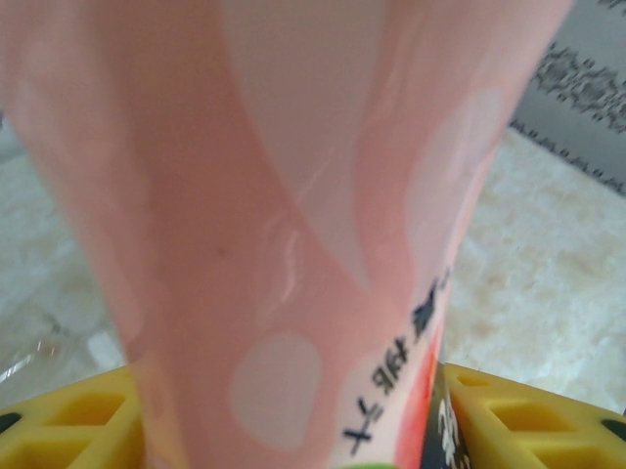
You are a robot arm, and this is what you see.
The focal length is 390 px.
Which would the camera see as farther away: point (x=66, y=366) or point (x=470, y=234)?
point (x=470, y=234)
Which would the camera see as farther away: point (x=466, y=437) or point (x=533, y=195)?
point (x=533, y=195)
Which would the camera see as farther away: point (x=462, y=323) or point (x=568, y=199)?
point (x=568, y=199)
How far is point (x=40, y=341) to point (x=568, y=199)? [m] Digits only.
0.673
